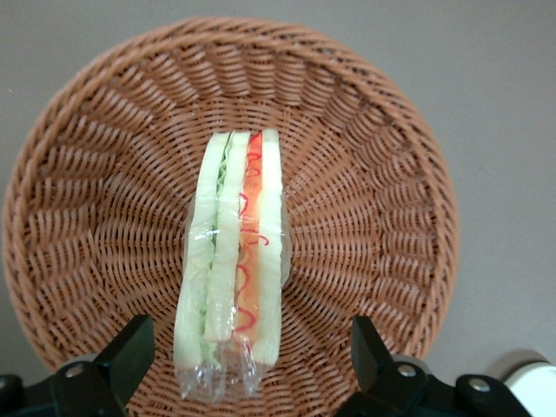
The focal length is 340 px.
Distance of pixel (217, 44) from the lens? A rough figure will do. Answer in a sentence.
Pixel (217, 44) lies at roughly 0.20 m from the camera.

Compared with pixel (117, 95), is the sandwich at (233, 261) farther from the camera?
Nope

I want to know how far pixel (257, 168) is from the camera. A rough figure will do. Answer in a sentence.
Relative to the camera, pixel (257, 168) sits at a depth of 0.20 m.

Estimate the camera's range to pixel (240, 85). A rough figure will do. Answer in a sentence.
In camera coordinates, pixel (240, 85) has a depth of 0.23 m.

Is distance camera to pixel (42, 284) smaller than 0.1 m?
Nope

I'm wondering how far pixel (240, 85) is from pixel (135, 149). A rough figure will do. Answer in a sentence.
The Euclidean distance from pixel (135, 149) to pixel (240, 85) measures 0.09 m.

